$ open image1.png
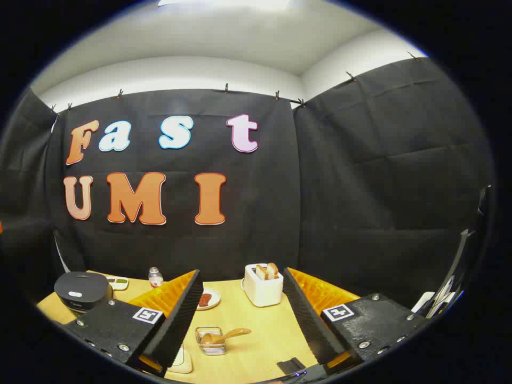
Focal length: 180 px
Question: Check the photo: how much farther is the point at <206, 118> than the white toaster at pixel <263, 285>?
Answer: ~34.3 cm

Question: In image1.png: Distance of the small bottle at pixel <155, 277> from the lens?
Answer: ~50.7 cm

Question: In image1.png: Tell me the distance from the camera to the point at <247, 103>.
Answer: ~95.8 cm

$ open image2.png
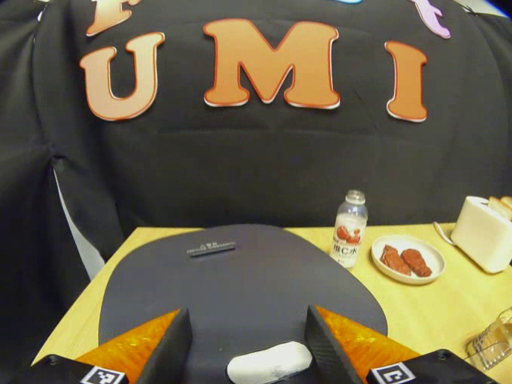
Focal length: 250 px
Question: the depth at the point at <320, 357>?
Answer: ~9.9 cm

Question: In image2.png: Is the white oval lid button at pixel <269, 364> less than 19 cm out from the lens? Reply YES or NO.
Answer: YES

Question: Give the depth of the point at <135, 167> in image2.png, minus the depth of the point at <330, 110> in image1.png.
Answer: -15.8 cm

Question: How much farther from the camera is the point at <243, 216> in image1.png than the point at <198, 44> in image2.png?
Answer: 38.3 cm

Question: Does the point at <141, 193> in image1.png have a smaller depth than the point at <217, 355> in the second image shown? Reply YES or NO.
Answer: NO

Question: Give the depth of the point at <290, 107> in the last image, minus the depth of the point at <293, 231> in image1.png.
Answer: -40.9 cm

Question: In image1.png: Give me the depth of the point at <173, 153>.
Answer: ~79.4 cm

